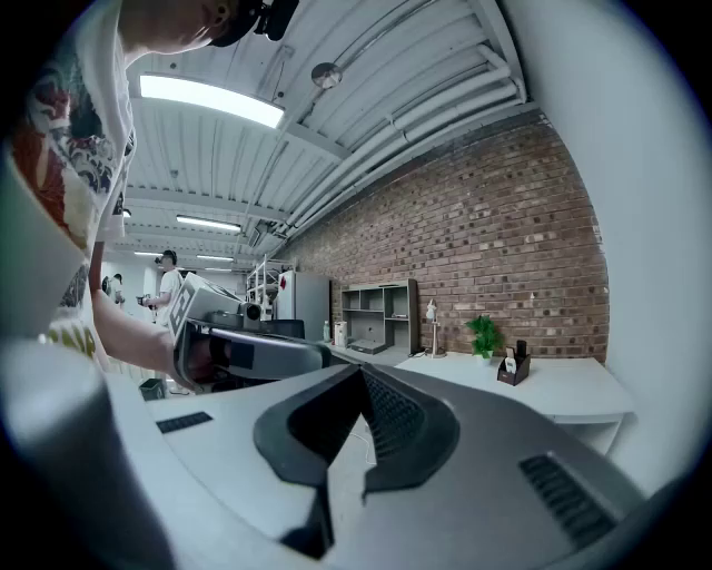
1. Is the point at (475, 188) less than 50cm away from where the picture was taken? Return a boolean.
false
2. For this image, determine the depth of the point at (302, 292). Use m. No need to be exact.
Close to 2.02m.
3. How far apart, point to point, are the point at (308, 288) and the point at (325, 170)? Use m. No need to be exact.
Approximately 1.63m.
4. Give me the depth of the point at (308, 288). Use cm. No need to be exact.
Estimated at 209cm.
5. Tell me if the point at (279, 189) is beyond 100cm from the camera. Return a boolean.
true
